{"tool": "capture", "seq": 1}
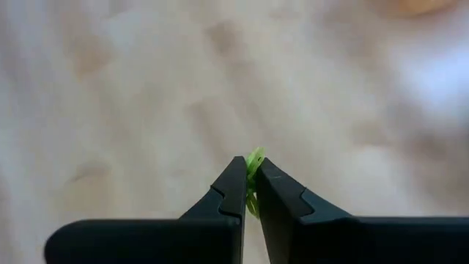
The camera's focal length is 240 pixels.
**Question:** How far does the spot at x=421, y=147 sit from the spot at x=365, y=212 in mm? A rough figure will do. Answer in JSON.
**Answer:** {"estimate_mm": 75}

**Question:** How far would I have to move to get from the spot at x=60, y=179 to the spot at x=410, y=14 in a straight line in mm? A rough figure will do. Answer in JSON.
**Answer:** {"estimate_mm": 357}

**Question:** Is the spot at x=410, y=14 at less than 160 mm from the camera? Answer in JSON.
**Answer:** {"estimate": false}

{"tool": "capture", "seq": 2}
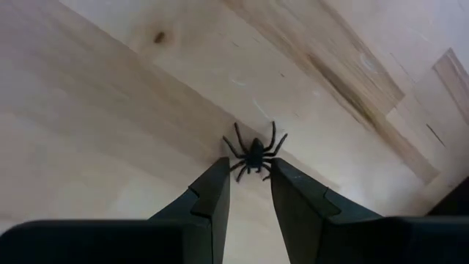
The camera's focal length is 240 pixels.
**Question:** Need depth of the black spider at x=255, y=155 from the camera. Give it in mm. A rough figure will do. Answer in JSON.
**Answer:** {"estimate_mm": 112}

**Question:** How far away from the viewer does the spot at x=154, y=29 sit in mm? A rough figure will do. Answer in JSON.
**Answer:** {"estimate_mm": 84}

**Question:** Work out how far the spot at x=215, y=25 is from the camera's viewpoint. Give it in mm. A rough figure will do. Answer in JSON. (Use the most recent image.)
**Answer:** {"estimate_mm": 88}

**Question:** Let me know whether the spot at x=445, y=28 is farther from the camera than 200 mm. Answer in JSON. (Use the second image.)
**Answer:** {"estimate": false}

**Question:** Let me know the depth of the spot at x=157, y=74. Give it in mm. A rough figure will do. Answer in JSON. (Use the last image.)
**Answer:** {"estimate_mm": 91}

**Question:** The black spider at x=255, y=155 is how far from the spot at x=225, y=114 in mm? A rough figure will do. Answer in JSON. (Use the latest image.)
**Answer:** {"estimate_mm": 25}

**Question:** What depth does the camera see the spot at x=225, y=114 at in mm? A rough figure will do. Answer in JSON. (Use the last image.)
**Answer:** {"estimate_mm": 103}

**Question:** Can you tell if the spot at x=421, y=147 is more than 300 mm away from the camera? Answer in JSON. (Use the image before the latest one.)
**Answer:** {"estimate": false}

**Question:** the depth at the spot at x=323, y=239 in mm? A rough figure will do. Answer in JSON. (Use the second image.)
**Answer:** {"estimate_mm": 62}

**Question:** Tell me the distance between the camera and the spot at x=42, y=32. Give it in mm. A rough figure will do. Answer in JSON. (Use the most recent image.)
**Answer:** {"estimate_mm": 78}

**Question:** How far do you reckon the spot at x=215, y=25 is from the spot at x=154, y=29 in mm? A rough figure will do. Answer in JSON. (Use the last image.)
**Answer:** {"estimate_mm": 22}

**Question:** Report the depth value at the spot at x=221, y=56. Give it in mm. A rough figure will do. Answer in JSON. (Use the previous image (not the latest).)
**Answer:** {"estimate_mm": 227}

